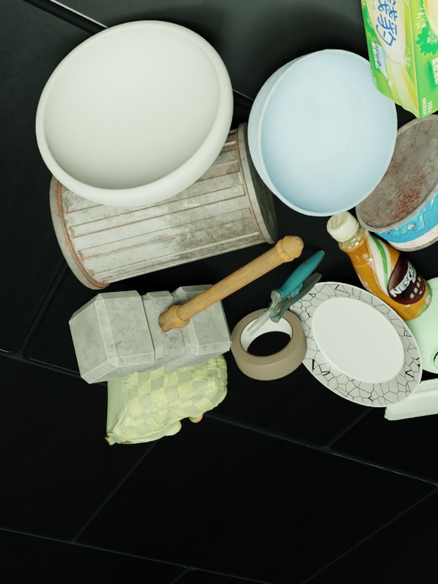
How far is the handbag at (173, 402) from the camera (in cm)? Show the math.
Edge pixels: (106, 414), (227, 390)
Real span parallel to the image plane ≈ 16.6 cm
Apparent span = √((227 - 106)² + (414 - 390)²) = 123 px
Focal length ≈ 740 px
Distance from the camera = focal length × real span / apparent span = 740 × 16.6 / 123 = 99.9 cm
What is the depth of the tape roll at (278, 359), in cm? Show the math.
Edge pixels: (230, 345), (306, 345)
Real span parallel to the image plane ≈ 9.5 cm
Apparent span = 306 - 230 = 76 px
Distance from the camera = focal length × real span / apparent span = 740 × 9.5 / 76 = 92.5 cm
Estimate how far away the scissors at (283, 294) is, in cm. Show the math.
Edge pixels: (324, 254), (243, 336)
Real span parallel to the image plane ≈ 13.3 cm
Apparent span = √((324 - 243)² + (336 - 254)²) = 115 px
Distance from the camera = focal length × real span / apparent span = 740 × 13.3 / 115 = 85.6 cm
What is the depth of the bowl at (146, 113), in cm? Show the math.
Edge pixels: (35, 117), (232, 116)
Real span parallel to the image plane ≈ 17.7 cm
Apparent span = √((232 - 35)² + (117 - 116)²) = 197 px
Distance from the camera = focal length × real span / apparent span = 740 × 17.7 / 197 = 66.5 cm
